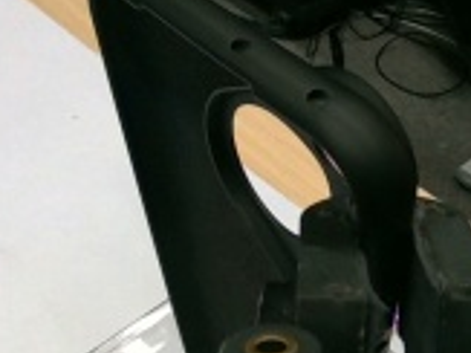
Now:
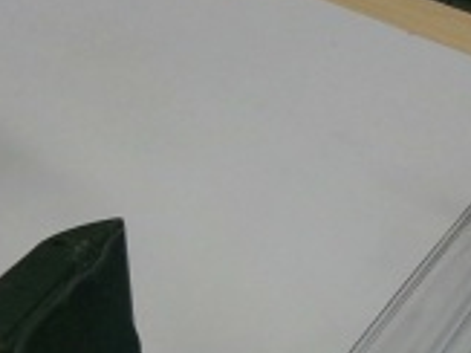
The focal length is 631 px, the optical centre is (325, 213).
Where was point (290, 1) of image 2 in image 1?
[56, 51]
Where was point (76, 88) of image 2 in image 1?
out of view
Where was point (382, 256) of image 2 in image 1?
out of view
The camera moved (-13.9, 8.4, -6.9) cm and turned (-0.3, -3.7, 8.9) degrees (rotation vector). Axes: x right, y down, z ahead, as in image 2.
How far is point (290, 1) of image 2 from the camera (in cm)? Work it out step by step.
In image 1: (56, 51)
Lens distortion: small
Without the rotation = (56, 51) rotated by (0.3, 3.7, -8.9) degrees = (81, 91)
Parallax in x = 81 − 290 = -209 px
Pixels from centre = 81 − 325 = -244 px
Depth = (focal length × move right − pixels from centre × move ahead) / parallax = (631 × (-13.9) − (-244) × (-6.9)) / (-209) = (-8770.9 − 1683.6) / (-209) = -10454.5 / (-209) = 50.0 cm
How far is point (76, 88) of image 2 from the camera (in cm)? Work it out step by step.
In image 1: out of view, so can't triangulate
Estimated depth ≈ 40.0 cm
